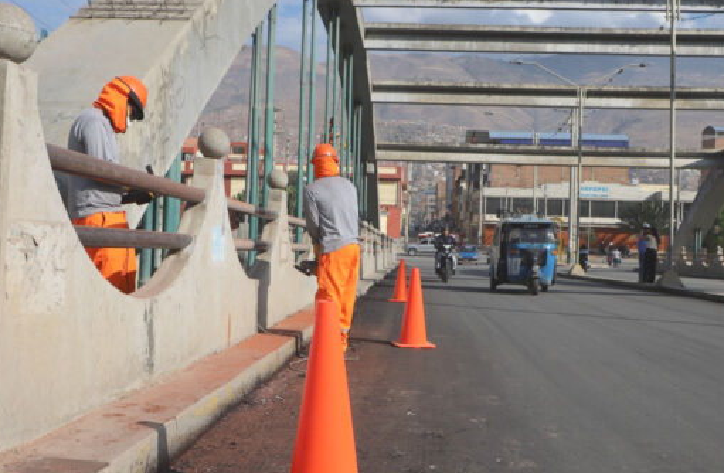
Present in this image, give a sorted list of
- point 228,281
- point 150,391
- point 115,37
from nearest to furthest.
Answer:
point 150,391 → point 228,281 → point 115,37

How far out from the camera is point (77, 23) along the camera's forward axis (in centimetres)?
952

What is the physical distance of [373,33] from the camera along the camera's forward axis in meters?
27.0

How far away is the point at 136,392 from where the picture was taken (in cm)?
418

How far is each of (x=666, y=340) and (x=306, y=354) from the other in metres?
4.38

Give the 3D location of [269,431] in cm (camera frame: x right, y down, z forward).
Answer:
(-52, 109, 440)

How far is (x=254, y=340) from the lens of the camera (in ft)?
22.5

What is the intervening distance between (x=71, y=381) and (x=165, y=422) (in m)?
0.45

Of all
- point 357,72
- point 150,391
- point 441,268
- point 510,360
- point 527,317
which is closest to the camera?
point 150,391

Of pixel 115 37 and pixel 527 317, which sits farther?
pixel 527 317

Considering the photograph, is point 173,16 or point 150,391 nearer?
point 150,391

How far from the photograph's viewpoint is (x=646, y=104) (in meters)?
36.4

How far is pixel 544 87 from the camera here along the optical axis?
3714cm

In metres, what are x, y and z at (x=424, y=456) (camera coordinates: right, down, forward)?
(0.32, 1.12, 3.98)

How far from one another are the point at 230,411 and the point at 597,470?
86.2 inches

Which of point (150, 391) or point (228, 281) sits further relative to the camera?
point (228, 281)

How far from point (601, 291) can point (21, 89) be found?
2021 cm

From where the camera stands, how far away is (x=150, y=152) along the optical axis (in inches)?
347

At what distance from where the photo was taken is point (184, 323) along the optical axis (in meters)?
5.07

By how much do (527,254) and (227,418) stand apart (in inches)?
570

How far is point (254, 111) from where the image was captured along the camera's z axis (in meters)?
12.1

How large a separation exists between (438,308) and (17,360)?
37.6 ft

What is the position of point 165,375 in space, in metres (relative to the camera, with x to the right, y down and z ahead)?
(-1.18, 0.83, 4.68)
